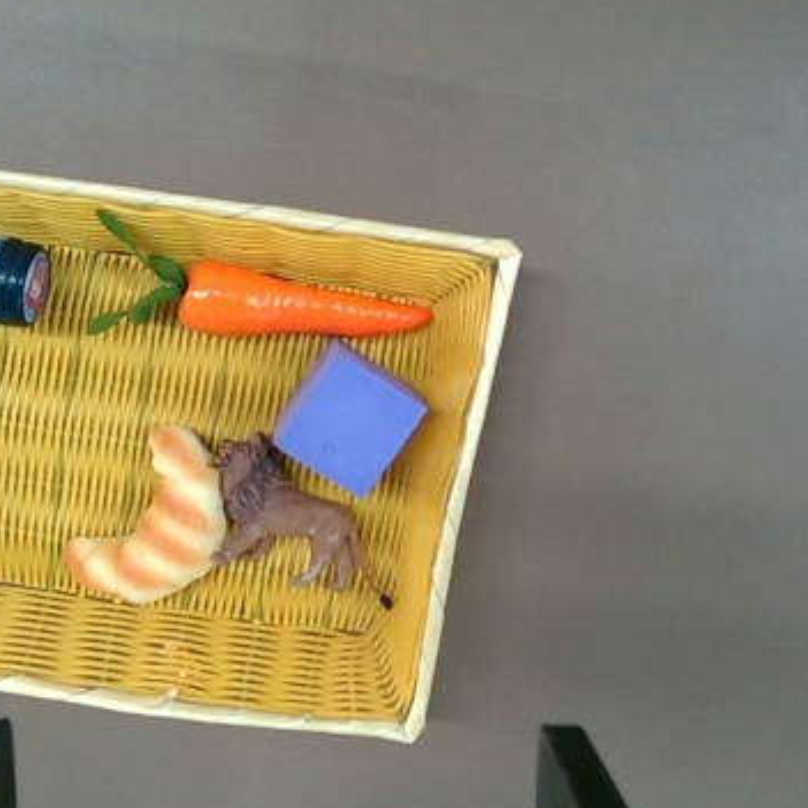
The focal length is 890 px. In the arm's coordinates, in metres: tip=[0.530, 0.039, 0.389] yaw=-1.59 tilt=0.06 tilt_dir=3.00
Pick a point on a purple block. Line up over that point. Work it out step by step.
Purple block: at (351, 415)
Going straight down, the gripper lands at: (322, 422)
Gap right in the image: about 0.016 m
Gap up in the image: about 0.003 m
Image right, in the arm's axes = (cos(yaw), sin(yaw)) = (cos(-1.59), sin(-1.59)) = (-0.019, -1.000)
Image up, in the arm's axes = (-sin(yaw), cos(yaw)) = (1.000, -0.019)
Move = gap right * image right + gap up * image up = 0.016 * (-0.019, -1.000) + 0.003 * (1.000, -0.019) = (0.003, -0.016) m
Goal = tip + move = (0.530, 0.039) + (0.003, -0.016) = (0.533, 0.023) m
Distance to move = sqrt(0.003^2 + (-0.016)^2) = 0.016 m
Lined up before moving (within 0.02 m)? 0.016 < 0.02, so yes
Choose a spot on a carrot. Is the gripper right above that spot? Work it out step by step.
Carrot: at (229, 300)
Going straight down, the gripper lands at: (322, 422)
Gap right in the image: about -0.052 m
Gap up in the image: about 0.065 m
Image right, in the arm's axes = (cos(yaw), sin(yaw)) = (cos(-1.59), sin(-1.59)) = (-0.019, -1.000)
Image up, in the arm's axes = (-sin(yaw), cos(yaw)) = (1.000, -0.019)
Move = gap right * image right + gap up * image up = -0.052 * (-0.019, -1.000) + 0.065 * (1.000, -0.019) = (0.066, 0.051) m
Goal = tip + move = (0.530, 0.039) + (0.066, 0.051) = (0.596, 0.090) m
Distance to move = sqrt(0.066^2 + 0.051^2) = 0.083 m
Lined up (within 0.02 m)? 0.083 >= 0.02, so no
